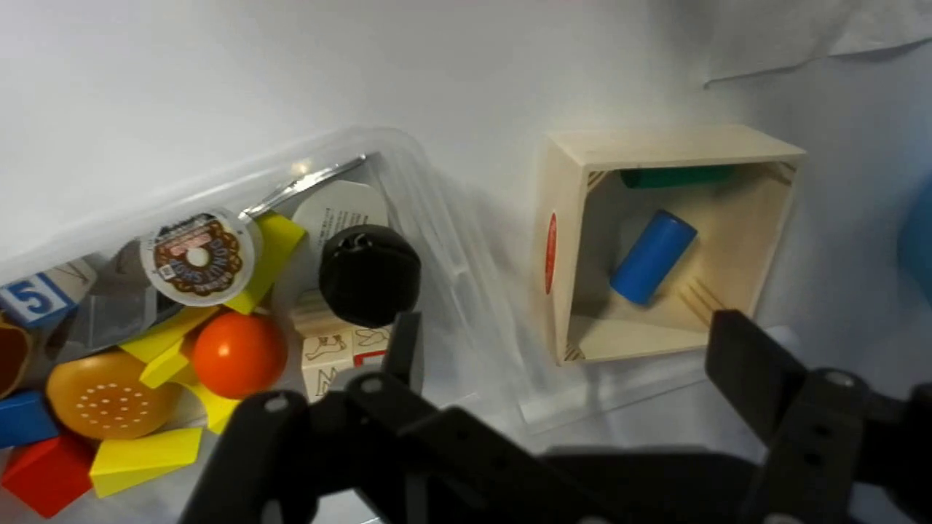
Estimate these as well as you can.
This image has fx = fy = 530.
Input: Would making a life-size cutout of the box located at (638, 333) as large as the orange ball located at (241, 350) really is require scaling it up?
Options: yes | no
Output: no
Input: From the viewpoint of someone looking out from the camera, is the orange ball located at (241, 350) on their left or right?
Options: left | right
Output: left
